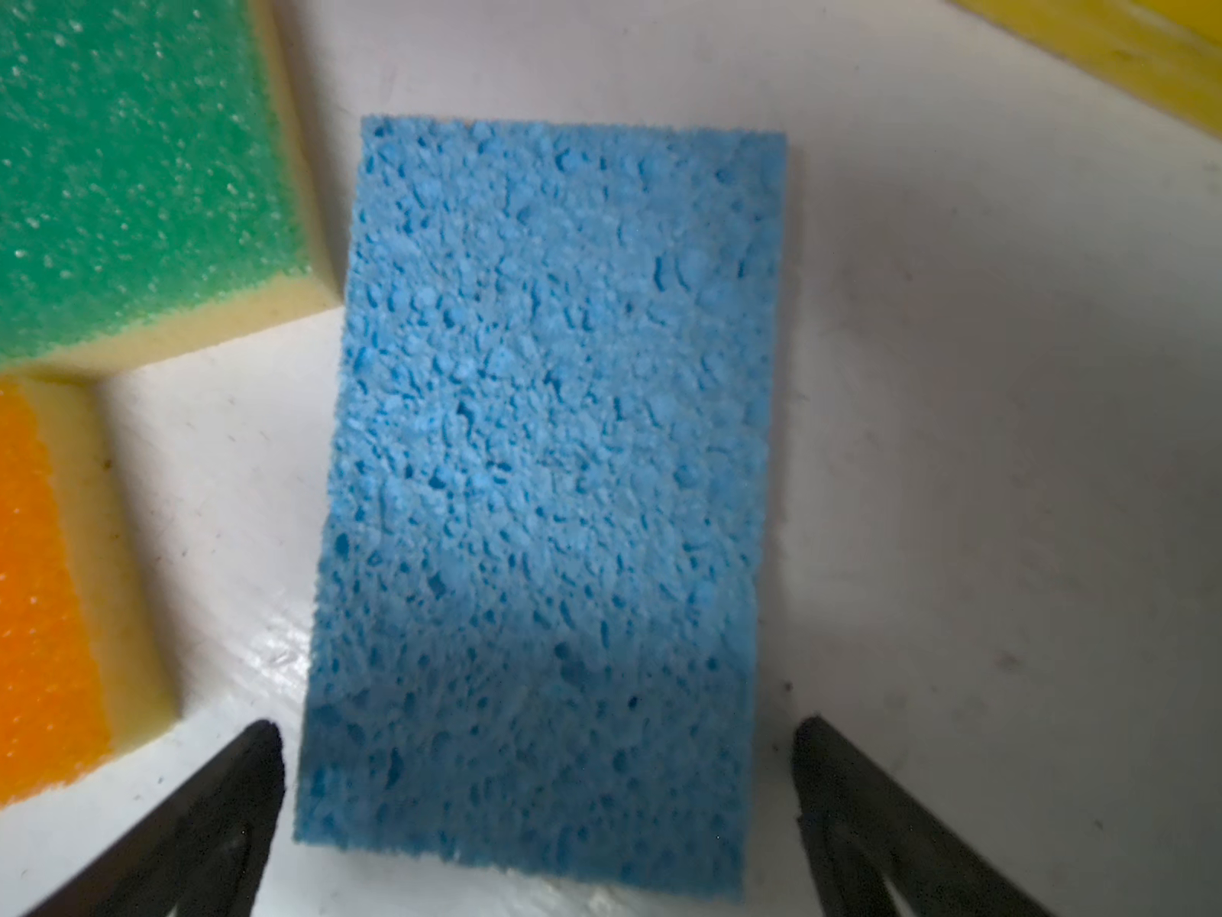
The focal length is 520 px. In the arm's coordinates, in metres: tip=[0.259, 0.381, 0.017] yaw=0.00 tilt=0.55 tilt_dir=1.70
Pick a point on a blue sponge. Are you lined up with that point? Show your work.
Blue sponge: pixel (534, 679)
Going straight down, the gripper lands at: (534, 744)
Gap right in the image ≈ 0.000 m
Gap up in the image ≈ 0.013 m
Image right, in the arm's axes = (cos(yaw), sin(yaw)) = (cos(0.00), sin(0.00)) = (1.000, 0.000)
Image up, in the arm's axes = (-sin(yaw), cos(yaw)) = (0.000, 1.000)
Move = gap right · image right + gap up · image up = 0.000 · (1.000, 0.000) + 0.013 · (0.000, 1.000) = (0.000, 0.013) m
New position = tip + move = (0.259, 0.381) + (0.000, 0.013) = (0.259, 0.394) m
Distance to move = √(0.000² + 0.013²) = 0.013 m
Lined up (within 0.02 m)? 0.013 < 0.02, so yes
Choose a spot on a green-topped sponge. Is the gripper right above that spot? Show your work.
Green-topped sponge: pixel (60, 196)
Going straight down, the gripper lands at: (534, 744)
Gap right in the image ≈ -0.084 m
Gap up in the image ≈ 0.092 m
Image right, in the arm's axes = (cos(yaw), sin(yaw)) = (cos(0.00), sin(0.00)) = (1.000, 0.000)
Image up, in the arm's axes = (-sin(yaw), cos(yaw)) = (0.000, 1.000)
Move = gap right · image right + gap up · image up = -0.084 · (1.000, 0.000) + 0.092 · (0.000, 1.000) = (-0.084, 0.092) m
New position = tip + move = (0.259, 0.381) + (-0.084, 0.092) = (0.175, 0.473) m
Distance to move = √((-0.084)² + 0.092²) = 0.125 m
Lined up (within 0.02 m)? 0.125 ≥ 0.02, so no
